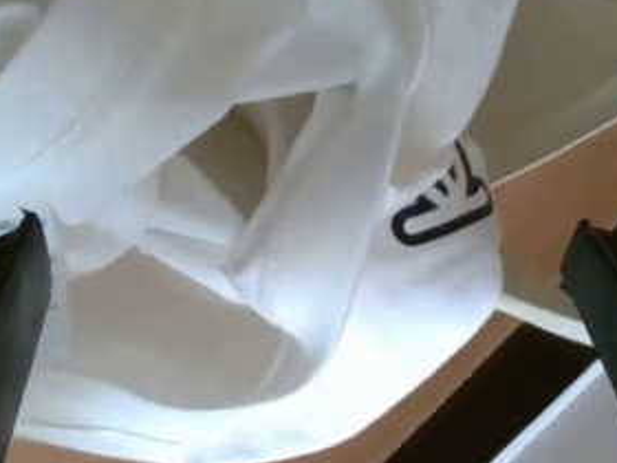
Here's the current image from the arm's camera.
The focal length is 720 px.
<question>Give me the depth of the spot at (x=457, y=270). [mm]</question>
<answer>210mm</answer>
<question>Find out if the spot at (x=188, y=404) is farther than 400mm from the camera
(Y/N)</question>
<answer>N</answer>
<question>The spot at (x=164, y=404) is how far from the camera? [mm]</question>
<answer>212mm</answer>
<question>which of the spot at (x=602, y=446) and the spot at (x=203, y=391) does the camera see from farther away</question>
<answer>the spot at (x=602, y=446)</answer>
